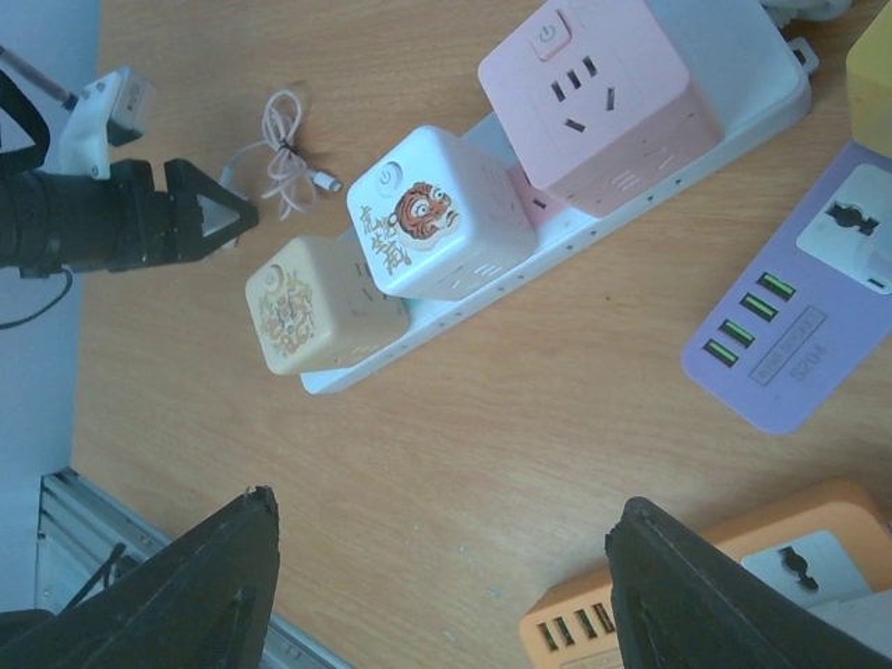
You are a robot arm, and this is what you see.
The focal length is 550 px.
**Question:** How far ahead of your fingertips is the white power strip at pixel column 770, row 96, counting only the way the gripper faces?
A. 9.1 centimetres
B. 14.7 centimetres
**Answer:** B

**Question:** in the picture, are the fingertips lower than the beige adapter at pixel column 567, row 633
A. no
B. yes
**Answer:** A

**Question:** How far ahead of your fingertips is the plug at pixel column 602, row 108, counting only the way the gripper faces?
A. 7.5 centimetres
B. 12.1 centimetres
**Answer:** B

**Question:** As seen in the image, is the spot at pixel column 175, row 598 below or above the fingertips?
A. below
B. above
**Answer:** A

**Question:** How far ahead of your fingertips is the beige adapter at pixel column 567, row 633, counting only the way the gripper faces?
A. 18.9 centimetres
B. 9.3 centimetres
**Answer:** B

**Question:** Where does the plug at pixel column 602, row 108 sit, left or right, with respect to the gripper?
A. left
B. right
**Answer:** B

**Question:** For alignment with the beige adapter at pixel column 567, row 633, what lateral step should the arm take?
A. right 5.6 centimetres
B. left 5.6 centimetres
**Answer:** A

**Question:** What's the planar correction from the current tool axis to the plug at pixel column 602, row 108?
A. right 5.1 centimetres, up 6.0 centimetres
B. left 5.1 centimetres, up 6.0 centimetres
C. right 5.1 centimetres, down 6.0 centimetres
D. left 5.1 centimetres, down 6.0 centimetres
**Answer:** A

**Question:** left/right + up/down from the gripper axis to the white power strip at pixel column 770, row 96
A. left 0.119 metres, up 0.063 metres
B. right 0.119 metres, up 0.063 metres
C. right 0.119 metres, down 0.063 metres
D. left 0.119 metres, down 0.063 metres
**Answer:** B

